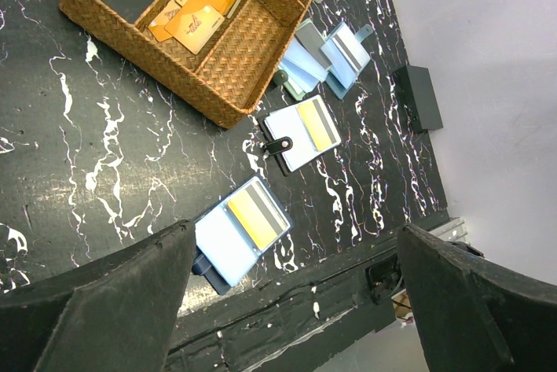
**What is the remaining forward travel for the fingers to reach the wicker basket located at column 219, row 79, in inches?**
Approximately 14.6 inches.

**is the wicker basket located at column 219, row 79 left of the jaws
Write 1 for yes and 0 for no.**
1

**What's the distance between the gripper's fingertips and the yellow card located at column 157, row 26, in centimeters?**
Approximately 44.0 centimeters.

